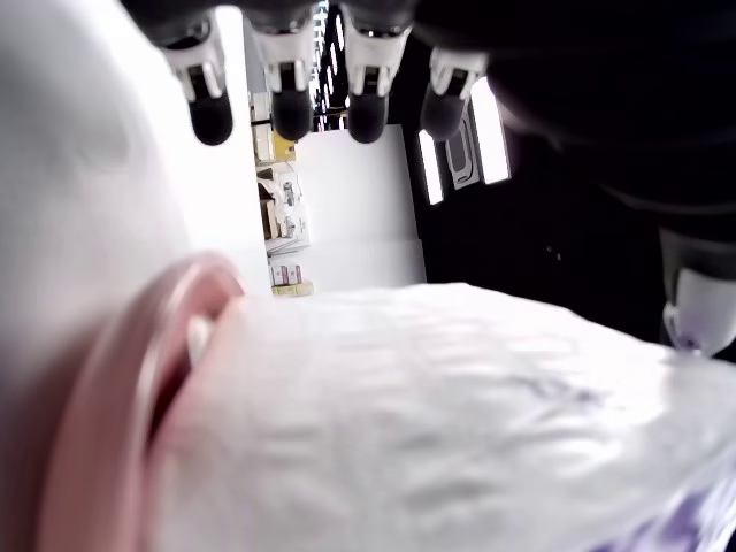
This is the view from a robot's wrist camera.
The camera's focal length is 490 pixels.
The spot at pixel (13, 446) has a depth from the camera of 1.4 inches.
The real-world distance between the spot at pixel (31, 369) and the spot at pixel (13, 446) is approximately 0.4 inches.
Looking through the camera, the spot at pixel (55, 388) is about 1.8 inches away.
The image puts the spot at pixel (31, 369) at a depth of 1.6 inches.
